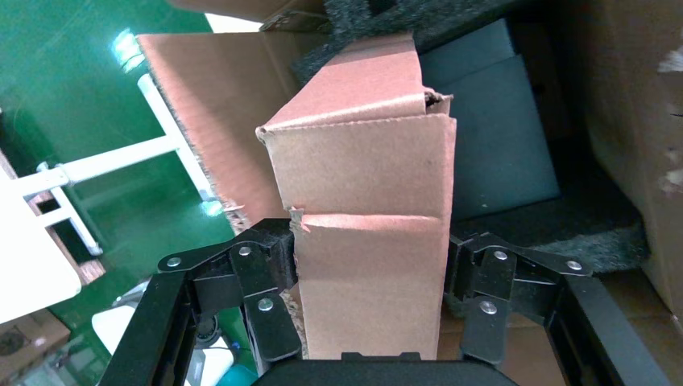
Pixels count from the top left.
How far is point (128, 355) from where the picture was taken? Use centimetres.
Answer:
~8.1 centimetres
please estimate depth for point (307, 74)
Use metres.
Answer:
~0.412 metres
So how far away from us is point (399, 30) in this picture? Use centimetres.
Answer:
~35.1 centimetres
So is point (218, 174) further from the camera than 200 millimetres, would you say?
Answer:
yes
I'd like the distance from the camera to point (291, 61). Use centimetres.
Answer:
~44.3 centimetres
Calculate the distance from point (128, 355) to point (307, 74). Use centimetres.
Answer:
~37.8 centimetres
